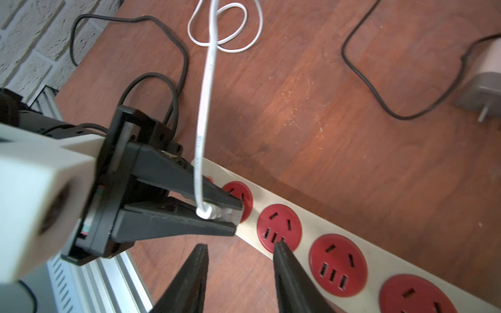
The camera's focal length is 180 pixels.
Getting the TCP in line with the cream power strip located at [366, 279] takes 7.7 centimeters to the right and 2.7 centimeters down.
